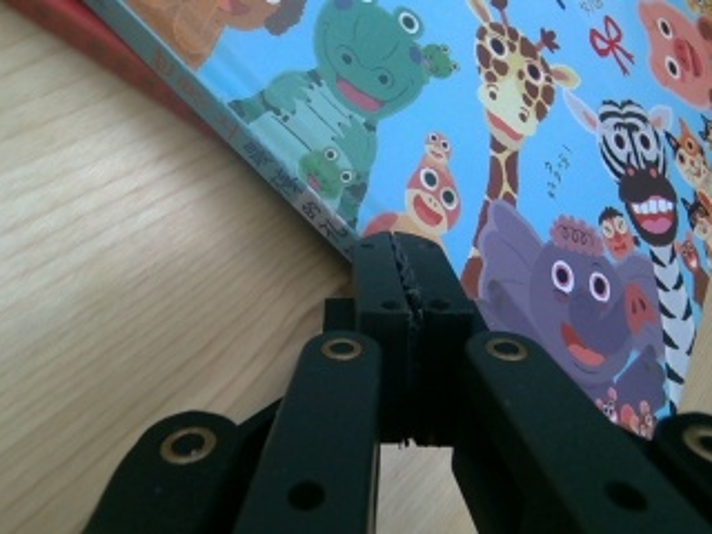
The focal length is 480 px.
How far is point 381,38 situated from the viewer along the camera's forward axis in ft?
0.42

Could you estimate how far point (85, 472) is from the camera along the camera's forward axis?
8.9 centimetres

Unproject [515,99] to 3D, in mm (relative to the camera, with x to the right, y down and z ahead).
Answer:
(53, -56, 162)

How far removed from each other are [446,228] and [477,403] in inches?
2.49

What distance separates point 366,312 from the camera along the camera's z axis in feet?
0.26

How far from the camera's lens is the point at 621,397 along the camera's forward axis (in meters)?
0.15

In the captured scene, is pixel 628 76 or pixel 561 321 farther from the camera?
pixel 628 76

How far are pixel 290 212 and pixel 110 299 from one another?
0.04 meters

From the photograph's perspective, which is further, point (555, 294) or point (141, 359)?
point (555, 294)

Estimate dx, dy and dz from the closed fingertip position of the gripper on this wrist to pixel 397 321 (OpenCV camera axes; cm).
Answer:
(0.0, 0.1, -3.5)

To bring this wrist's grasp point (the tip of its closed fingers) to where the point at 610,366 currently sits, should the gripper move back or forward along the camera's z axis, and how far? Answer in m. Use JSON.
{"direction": "forward", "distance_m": 0.042}

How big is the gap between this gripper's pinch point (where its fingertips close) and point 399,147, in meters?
0.04

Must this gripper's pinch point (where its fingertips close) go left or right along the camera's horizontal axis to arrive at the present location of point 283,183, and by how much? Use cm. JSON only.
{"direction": "left", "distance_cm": 2.4}

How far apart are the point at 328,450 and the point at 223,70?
0.280ft

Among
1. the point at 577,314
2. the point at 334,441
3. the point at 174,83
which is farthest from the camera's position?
the point at 577,314

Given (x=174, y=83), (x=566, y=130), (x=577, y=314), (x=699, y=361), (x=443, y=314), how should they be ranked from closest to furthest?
(x=443, y=314) → (x=174, y=83) → (x=577, y=314) → (x=566, y=130) → (x=699, y=361)

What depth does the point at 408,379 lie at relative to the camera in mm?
81

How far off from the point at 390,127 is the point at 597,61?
4.79 inches

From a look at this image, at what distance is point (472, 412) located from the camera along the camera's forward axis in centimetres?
7.6

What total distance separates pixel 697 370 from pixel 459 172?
143 mm

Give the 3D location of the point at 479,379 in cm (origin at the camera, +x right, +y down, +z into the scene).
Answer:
(1.7, 1.6, 6.9)

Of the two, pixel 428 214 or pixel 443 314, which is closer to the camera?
pixel 443 314

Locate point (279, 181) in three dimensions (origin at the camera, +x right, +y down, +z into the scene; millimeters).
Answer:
(-18, -21, 115)

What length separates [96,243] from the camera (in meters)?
0.10

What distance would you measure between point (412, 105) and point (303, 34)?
35 mm

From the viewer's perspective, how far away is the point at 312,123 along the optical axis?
0.10 metres

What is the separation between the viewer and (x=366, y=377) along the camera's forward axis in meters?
0.07
